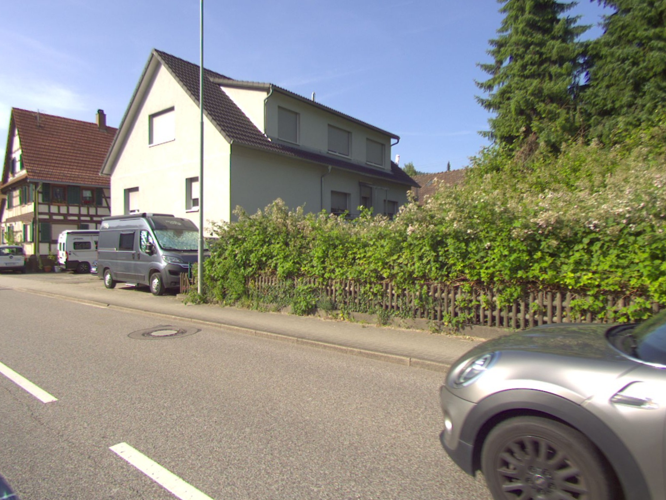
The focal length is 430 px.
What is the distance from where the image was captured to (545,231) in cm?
598

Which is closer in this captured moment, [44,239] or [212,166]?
[212,166]

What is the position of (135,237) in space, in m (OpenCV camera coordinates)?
(-6.27, -0.38, 13.31)

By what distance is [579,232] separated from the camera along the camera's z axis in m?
5.95

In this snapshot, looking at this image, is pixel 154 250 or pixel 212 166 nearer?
pixel 154 250

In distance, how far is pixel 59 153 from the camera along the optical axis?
29199 millimetres

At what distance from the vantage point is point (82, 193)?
28.9 meters

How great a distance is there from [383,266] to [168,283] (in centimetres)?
729

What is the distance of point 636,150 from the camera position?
11.2 meters

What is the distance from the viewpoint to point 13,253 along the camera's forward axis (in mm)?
26345

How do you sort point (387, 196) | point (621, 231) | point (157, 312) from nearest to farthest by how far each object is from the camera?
point (621, 231) < point (157, 312) < point (387, 196)

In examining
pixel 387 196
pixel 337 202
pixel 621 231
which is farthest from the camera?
pixel 387 196

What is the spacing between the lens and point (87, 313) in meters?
10.4

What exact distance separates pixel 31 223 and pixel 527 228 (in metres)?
30.3

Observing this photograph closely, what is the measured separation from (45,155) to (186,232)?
853 inches

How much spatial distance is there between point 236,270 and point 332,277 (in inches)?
116

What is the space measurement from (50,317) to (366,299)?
24.8 feet

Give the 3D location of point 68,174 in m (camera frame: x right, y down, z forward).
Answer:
(-18.07, -4.98, 28.34)

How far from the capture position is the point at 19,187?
28951 millimetres

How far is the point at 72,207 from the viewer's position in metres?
28.2

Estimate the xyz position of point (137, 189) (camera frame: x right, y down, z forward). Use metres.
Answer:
(-8.61, -2.60, 18.42)

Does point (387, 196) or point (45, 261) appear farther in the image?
point (45, 261)

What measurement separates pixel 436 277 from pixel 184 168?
12220mm
